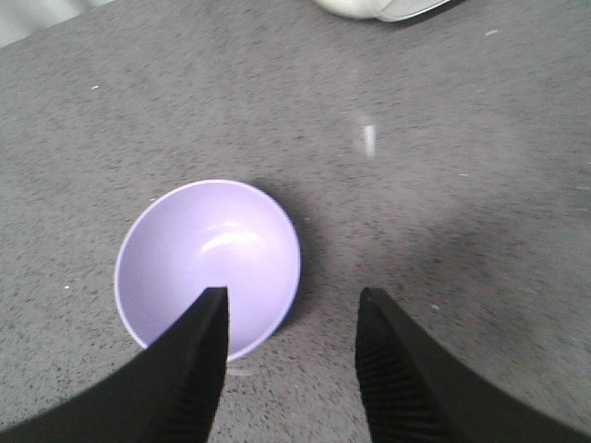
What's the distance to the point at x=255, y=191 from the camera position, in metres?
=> 0.335 meters
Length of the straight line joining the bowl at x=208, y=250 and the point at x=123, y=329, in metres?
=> 0.089 meters
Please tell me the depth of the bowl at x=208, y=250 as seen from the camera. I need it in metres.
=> 0.366 meters
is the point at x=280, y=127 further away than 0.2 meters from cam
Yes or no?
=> Yes
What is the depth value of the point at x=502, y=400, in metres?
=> 0.071 meters
